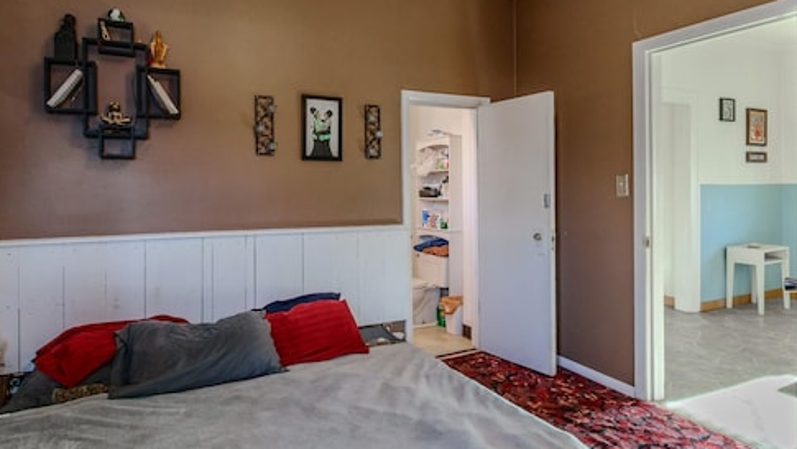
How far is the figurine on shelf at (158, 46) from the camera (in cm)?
259.4
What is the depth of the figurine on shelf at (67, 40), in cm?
242.0
